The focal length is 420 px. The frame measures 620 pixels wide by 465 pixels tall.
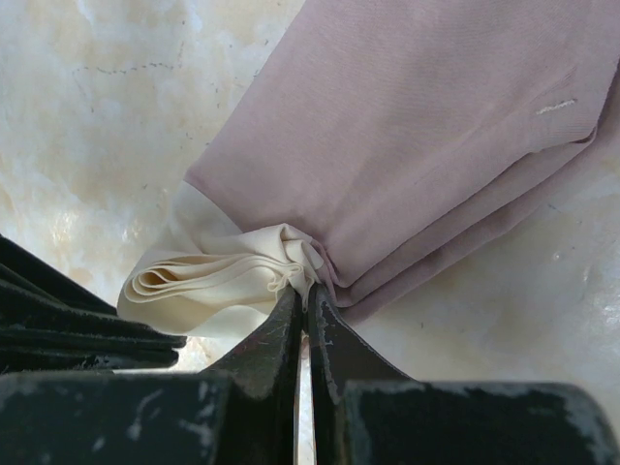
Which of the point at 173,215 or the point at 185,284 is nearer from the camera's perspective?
the point at 185,284

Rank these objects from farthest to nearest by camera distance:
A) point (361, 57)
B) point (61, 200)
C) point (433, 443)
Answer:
point (61, 200)
point (361, 57)
point (433, 443)

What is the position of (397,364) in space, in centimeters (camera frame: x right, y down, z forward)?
(3.1, 4.6, 14.5)

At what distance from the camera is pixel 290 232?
0.466 feet

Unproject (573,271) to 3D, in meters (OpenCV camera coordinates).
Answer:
(0.073, 0.011, 0.113)

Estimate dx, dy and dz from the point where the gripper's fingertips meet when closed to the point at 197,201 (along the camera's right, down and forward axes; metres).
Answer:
(-0.043, -0.034, 0.015)

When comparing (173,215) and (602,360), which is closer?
(602,360)

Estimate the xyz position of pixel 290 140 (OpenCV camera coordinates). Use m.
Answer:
(-0.007, -0.032, 0.146)

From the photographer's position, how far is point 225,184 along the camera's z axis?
0.529 feet

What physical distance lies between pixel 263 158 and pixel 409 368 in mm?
90

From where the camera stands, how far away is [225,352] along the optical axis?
0.186 metres

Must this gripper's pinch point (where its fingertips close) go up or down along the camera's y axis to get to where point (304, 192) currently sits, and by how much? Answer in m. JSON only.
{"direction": "up", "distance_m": 0.036}

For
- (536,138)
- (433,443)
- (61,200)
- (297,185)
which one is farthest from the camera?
(61,200)

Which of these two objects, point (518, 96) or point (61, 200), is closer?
point (518, 96)

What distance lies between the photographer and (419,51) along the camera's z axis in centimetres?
11.7

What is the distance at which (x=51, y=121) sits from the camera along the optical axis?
22.1 centimetres

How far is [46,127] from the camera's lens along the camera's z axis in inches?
8.83

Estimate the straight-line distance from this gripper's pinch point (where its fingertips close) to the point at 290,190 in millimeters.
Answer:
37

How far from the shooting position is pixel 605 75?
0.096 m

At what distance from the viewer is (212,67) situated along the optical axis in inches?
6.40

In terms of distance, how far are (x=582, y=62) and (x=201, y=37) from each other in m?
0.130

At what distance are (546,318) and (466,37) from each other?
82 mm

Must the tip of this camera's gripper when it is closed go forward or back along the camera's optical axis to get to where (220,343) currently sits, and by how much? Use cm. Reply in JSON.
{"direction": "forward", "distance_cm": 3.7}

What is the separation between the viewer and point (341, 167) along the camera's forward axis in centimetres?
13.8

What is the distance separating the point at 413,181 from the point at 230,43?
8.8 centimetres

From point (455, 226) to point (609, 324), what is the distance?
0.158ft
